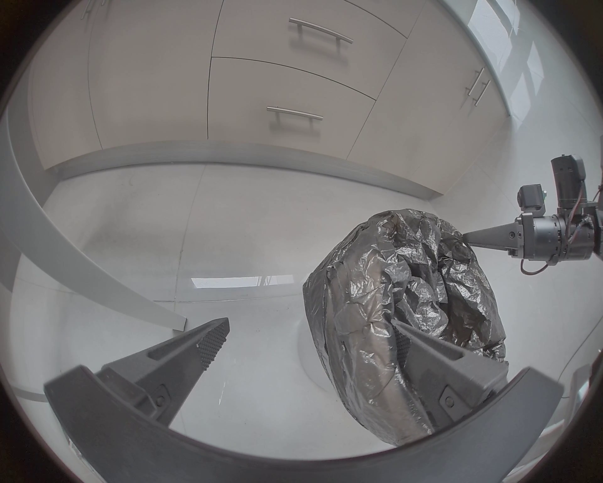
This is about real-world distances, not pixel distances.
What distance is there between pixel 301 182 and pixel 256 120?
259 mm

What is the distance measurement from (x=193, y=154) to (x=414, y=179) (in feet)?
3.100

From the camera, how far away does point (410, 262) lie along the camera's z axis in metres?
0.113

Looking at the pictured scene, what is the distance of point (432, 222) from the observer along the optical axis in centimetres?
13.3

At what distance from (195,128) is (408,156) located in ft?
2.510

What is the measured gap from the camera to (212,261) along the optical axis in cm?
31.5

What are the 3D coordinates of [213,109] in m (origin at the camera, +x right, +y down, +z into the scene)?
(-0.227, -0.341, 0.314)

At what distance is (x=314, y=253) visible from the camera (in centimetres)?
40.5

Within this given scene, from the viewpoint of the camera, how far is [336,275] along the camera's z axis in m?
0.109

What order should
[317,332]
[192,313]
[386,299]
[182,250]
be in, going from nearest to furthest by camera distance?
[386,299] < [317,332] < [192,313] < [182,250]

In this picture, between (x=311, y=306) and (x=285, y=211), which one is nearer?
(x=311, y=306)

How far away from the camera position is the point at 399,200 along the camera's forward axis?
751 mm

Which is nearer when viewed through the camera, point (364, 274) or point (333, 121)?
point (364, 274)

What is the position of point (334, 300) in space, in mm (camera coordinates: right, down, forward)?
(22, 38, 101)

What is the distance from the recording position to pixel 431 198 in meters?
0.890

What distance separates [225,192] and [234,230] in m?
0.146

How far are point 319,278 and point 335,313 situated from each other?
3.8 centimetres

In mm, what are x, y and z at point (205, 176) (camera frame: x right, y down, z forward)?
(-306, -209, 451)

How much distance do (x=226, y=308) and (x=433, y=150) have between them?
92.1 cm

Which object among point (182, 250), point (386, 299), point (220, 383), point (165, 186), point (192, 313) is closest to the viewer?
point (386, 299)

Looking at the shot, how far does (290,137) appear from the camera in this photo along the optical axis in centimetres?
43.9

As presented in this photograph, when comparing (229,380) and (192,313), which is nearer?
(229,380)

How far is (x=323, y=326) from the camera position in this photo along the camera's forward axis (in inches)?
4.14
